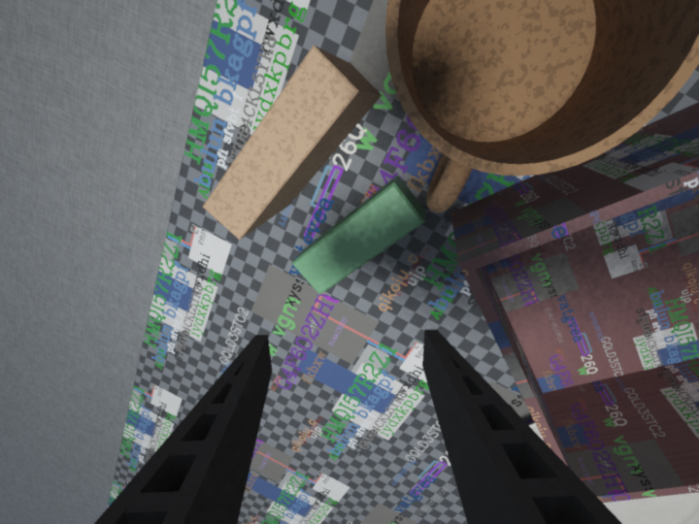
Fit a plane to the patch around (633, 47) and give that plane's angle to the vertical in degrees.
0°
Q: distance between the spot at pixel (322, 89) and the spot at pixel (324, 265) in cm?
11 centimetres
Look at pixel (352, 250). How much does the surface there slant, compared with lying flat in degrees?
0°
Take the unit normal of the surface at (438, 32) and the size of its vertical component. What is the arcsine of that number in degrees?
90°
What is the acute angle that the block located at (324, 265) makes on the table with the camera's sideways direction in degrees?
41°
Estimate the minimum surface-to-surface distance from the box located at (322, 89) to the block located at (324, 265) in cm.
3 centimetres
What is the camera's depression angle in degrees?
63°
